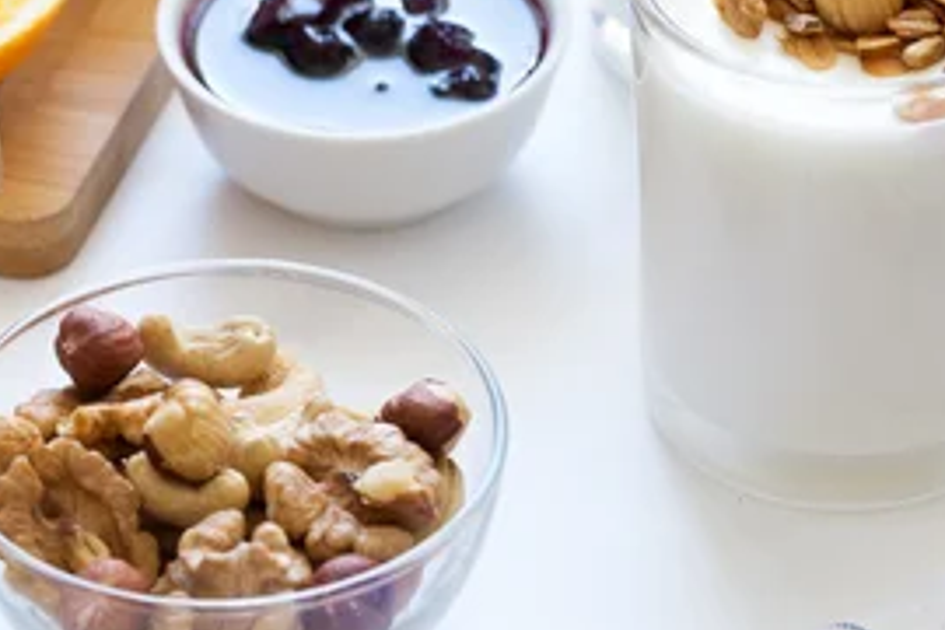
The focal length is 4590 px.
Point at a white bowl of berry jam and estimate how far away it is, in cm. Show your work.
Pixel: (362, 61)
Edge pixels: (159, 47), (558, 64)
Size in pixels = √((558 - 159)² + (64 - 47)²) = 399 px
Physical size ≈ 8.1 cm
Depth = focal length · physical size / size in pixels = 4590 · 8.1 / 399 = 93.2 cm
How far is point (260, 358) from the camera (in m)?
0.831
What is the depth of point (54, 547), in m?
0.799
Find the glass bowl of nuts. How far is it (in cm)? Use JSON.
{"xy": [229, 484], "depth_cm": 79.8}
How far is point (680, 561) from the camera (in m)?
0.852
